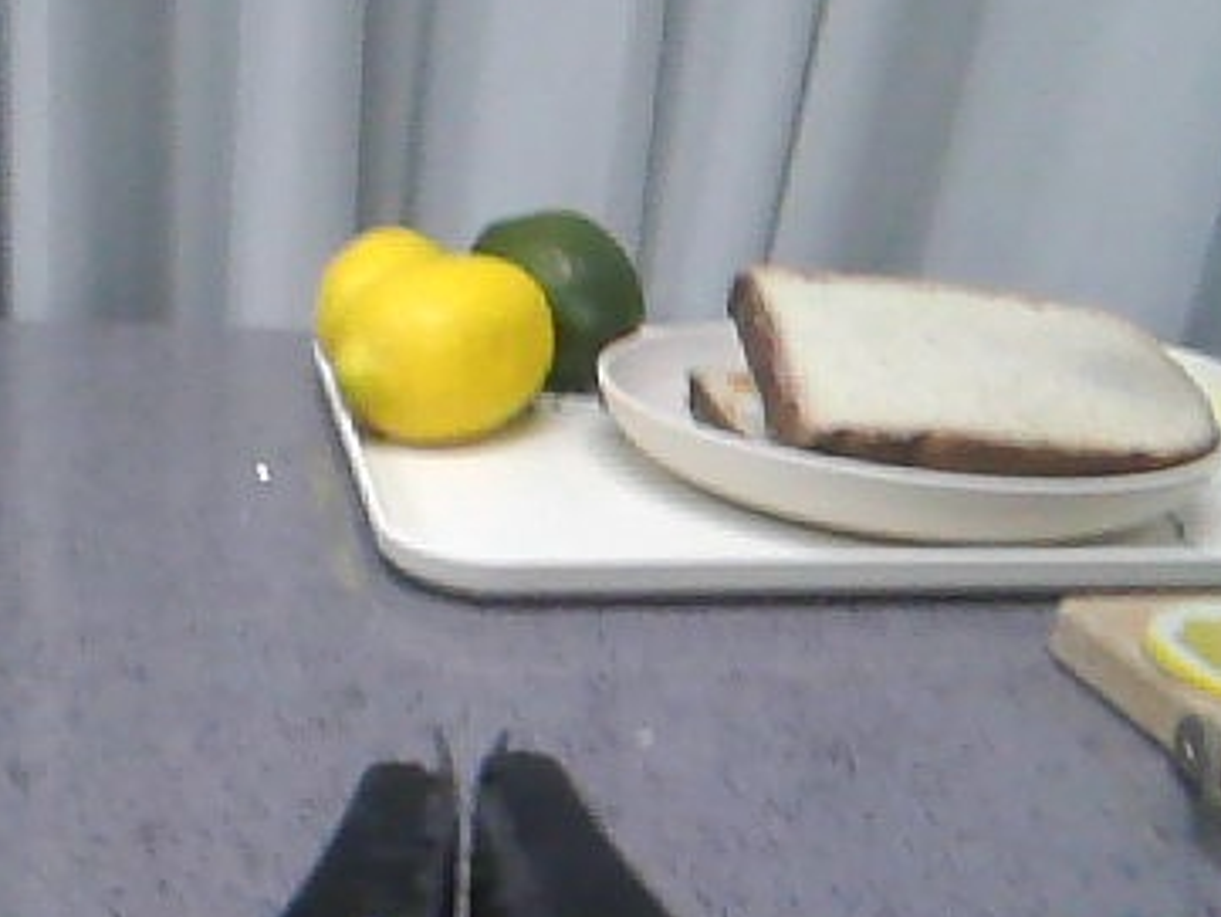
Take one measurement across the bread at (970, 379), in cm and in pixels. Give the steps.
Actual size ≈ 14.1 cm
Edges: (745, 354), (1209, 406)
Size in the image = √((1209 - 745)² + (406 - 354)²) = 467 px
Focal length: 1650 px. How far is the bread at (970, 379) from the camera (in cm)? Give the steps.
Depth = focal length · actual size / size in the image = 1650 · 14.1 / 467 = 49.8 cm
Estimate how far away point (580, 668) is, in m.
0.397
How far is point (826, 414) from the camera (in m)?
0.473
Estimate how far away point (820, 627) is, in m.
0.431
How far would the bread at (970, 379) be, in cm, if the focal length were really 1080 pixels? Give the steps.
Depth = focal length · actual size / size in the image = 1080 · 14.1 / 467 = 32.6 cm
